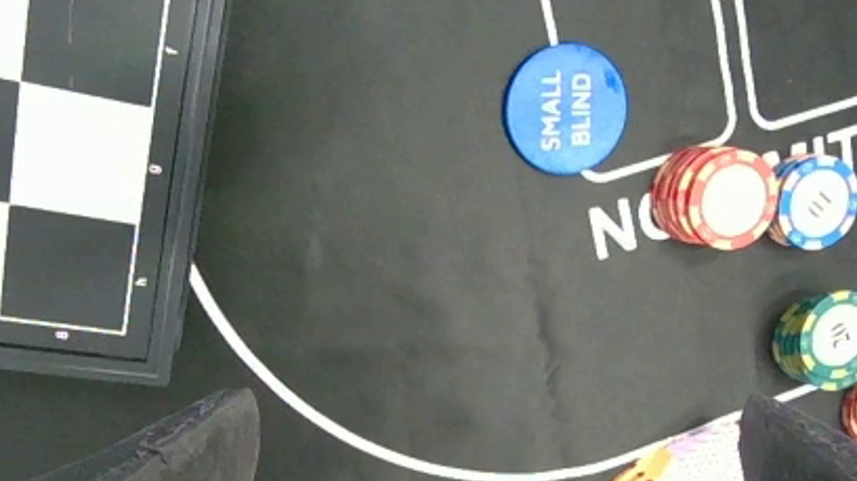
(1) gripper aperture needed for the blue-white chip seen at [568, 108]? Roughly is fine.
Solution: approx. 5 cm
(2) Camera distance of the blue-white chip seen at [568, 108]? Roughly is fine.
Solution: approx. 31 cm
